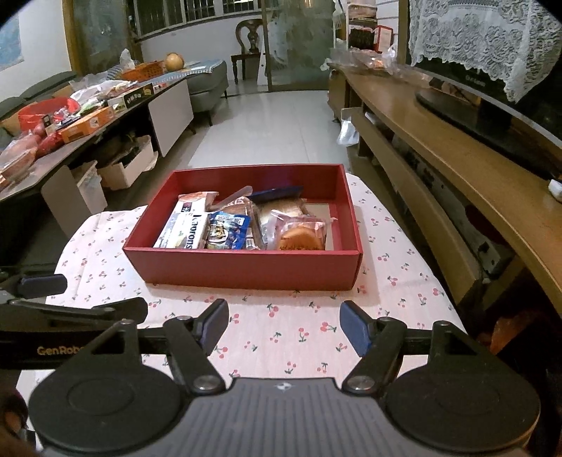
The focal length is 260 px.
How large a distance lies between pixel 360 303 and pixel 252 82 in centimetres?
315.4

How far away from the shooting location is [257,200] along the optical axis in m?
0.366

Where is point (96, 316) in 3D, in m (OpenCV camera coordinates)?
(-0.095, 0.037, 0.105)

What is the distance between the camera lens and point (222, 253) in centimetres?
27.1

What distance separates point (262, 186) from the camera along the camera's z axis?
1.371ft

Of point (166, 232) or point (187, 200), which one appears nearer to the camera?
point (166, 232)

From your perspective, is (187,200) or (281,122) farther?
(281,122)

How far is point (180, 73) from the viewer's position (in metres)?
1.306

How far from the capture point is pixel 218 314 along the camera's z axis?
0.369ft

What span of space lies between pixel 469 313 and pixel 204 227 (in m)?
0.379

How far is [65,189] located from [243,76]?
3.203 meters

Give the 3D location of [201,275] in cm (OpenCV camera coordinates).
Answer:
(-9.8, 3.6, 30.5)

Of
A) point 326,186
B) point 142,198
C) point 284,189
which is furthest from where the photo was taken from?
point 142,198

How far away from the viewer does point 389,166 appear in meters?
0.511

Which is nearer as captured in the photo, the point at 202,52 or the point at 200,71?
the point at 200,71

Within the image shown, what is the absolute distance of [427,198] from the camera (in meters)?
0.368

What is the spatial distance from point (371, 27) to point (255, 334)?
5.170 feet

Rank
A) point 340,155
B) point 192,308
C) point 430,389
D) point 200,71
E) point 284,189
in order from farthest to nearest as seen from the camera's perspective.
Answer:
point 200,71 > point 340,155 > point 284,189 > point 192,308 > point 430,389

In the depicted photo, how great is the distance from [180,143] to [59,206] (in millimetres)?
1107

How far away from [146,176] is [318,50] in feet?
7.275

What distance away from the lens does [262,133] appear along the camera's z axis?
142.4 cm

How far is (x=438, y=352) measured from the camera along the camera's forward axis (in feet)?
0.212

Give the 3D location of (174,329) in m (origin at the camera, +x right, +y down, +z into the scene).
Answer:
(-0.037, 0.029, 0.082)
